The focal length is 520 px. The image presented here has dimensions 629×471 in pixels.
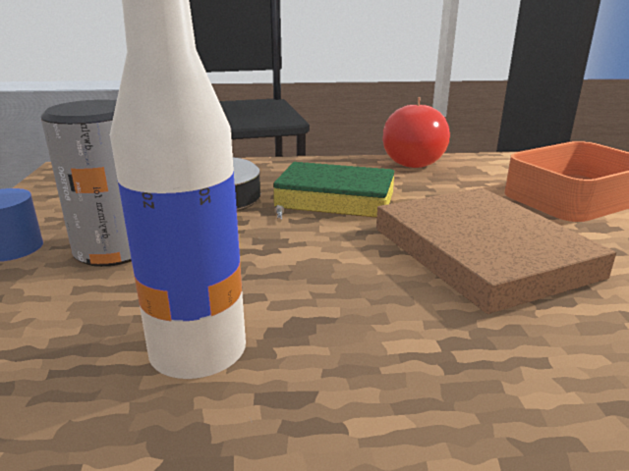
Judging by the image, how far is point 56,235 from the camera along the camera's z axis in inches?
18.60

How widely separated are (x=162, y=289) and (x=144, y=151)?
0.076 m

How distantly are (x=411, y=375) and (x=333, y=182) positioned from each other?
25.9cm

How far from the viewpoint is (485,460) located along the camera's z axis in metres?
0.249

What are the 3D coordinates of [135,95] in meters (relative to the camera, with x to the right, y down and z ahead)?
(-0.083, -0.065, 0.239)

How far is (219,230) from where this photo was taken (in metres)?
0.272

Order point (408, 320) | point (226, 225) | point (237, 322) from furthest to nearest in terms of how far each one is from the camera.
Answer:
point (408, 320), point (237, 322), point (226, 225)

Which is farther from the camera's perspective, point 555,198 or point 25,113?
point 25,113

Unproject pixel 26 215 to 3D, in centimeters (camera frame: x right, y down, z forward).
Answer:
(-23.8, -1.7, 42.8)

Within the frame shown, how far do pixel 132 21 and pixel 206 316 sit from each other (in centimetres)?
15.2

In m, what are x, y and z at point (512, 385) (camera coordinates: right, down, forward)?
(0.113, 0.085, 0.295)

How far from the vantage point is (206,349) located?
0.966 ft

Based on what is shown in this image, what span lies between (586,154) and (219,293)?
0.500 metres

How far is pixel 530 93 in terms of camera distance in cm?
199.5

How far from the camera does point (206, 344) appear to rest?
293 millimetres

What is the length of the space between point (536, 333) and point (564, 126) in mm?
1681

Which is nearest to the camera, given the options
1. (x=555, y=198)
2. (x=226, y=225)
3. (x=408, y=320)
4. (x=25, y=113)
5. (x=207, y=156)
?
(x=207, y=156)

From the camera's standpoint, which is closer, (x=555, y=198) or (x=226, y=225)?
(x=226, y=225)

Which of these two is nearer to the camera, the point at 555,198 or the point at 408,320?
the point at 408,320

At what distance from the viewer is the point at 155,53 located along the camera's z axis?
0.772 feet

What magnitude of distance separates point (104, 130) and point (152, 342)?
0.551ft

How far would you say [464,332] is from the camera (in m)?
0.340

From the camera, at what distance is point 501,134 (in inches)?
88.99
